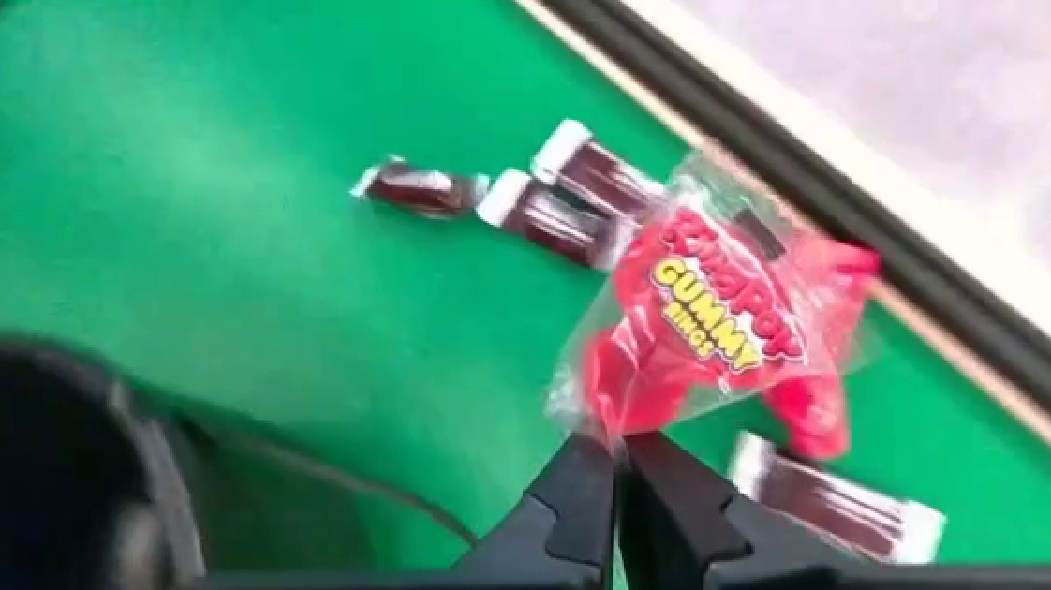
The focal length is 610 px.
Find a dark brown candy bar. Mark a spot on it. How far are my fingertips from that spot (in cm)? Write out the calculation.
Where the fingertips would meet: pixel (621, 442), depth ~ 10.9 cm
Dark brown candy bar: pixel (433, 193), depth ~ 27.9 cm
Forward = object depth - fingertip depth = 27.9 - 10.9 = 17.0 cm
Right of the fingertips ~ -6.9 cm
Down from the fingertips ~ -8.5 cm
Straight-line distance = sqrt(forward**2 + right**2 + down**2) = sqrt(17.0**2 + (-6.9)**2 + (-8.5)**2) = 20.2 cm
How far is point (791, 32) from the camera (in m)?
0.286
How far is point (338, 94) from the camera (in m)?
0.323
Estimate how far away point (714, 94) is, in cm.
28.2
